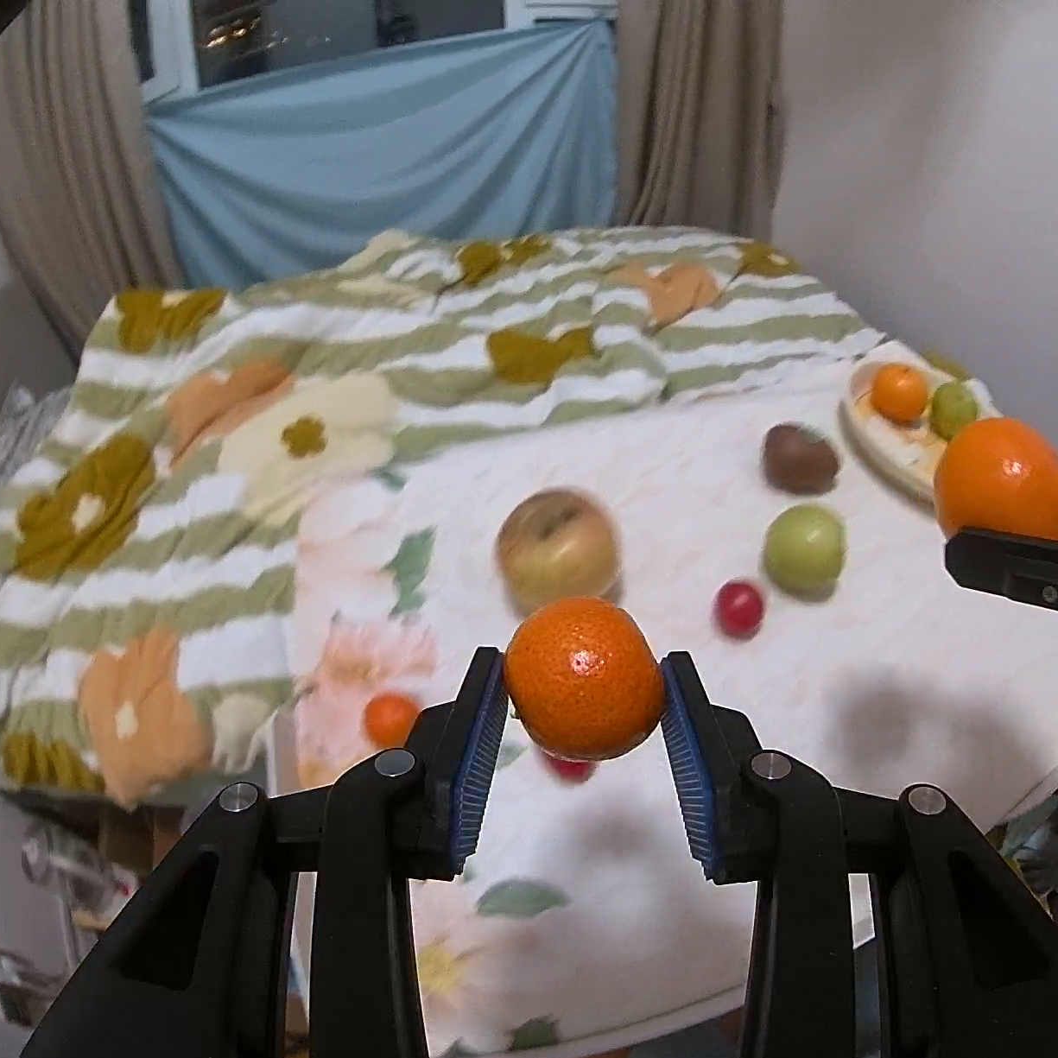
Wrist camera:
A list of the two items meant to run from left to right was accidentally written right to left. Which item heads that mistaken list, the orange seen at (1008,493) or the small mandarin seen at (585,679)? the orange
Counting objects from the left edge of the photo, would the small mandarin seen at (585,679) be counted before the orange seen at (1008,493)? yes
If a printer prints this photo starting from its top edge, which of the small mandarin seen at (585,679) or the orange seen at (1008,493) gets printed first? the orange
